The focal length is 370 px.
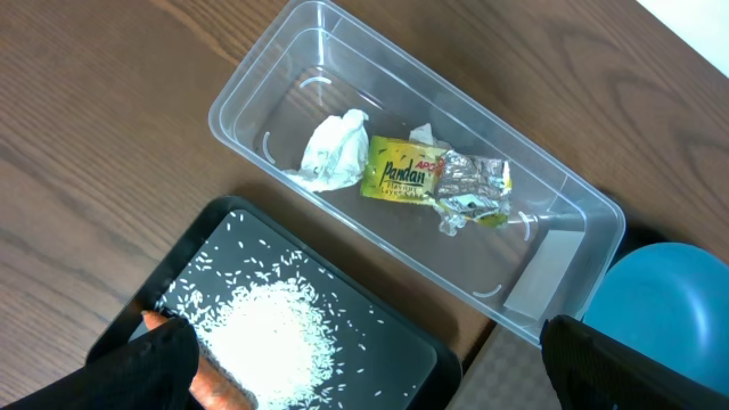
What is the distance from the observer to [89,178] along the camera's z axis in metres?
0.33

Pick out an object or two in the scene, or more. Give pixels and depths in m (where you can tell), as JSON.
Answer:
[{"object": "clear tub", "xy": [262, 79]}, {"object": "tissue", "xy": [332, 150], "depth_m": 0.325}]

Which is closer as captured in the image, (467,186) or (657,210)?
(467,186)

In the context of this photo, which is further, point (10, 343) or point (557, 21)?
point (557, 21)

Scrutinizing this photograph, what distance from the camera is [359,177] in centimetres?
33.7

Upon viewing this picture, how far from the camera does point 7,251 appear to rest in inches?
12.54

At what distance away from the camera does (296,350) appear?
0.34 m

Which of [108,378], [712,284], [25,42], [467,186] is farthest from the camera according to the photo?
[712,284]

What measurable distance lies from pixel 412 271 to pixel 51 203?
1.103 feet

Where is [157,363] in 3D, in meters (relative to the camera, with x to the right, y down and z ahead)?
(-0.045, 0.034, 0.079)

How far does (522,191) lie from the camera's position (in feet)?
1.20

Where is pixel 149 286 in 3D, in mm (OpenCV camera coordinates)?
(-189, 70, 318)

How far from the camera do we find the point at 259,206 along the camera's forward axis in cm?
35.2

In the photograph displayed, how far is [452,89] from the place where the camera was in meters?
0.28

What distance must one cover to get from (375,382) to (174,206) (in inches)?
9.88

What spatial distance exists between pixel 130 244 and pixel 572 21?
0.52 meters

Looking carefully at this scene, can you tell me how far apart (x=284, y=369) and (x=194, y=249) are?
0.451ft

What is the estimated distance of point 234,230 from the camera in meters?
0.34
